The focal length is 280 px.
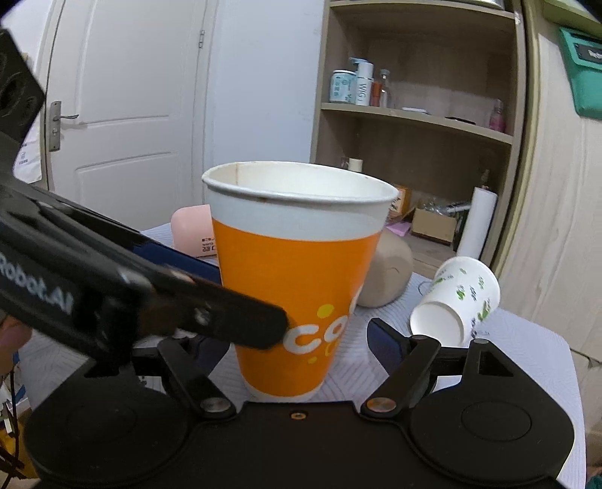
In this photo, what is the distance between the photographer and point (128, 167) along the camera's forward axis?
1053 millimetres

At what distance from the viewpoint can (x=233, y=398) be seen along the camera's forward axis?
16.1 cm

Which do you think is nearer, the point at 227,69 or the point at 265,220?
the point at 265,220

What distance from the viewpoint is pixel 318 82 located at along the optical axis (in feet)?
1.963

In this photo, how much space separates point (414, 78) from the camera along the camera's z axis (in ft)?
2.221

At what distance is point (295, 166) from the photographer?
6.13 inches

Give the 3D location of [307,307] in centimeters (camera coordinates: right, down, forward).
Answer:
(0.4, 2.0, 11.7)

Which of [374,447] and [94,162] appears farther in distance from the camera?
[94,162]

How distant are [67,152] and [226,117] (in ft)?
2.565

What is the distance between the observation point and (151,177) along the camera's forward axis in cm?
117.4

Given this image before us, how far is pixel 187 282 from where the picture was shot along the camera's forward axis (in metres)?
0.072

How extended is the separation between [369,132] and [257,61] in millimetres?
676

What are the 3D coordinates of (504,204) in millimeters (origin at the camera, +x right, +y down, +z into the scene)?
(426, -114, 454)

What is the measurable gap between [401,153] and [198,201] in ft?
3.565

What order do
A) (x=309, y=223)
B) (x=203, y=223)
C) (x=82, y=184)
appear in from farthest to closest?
(x=82, y=184), (x=203, y=223), (x=309, y=223)

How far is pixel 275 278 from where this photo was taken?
0.110 metres

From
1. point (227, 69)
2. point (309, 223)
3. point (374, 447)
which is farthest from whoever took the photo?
point (227, 69)

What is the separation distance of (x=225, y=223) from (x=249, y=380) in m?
0.102

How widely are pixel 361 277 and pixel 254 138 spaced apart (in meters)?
1.231

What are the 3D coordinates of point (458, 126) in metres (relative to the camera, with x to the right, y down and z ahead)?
(0.335, -0.278, 0.463)

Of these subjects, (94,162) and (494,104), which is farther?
(94,162)

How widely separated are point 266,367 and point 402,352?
0.247 ft

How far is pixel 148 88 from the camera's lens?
0.958 metres
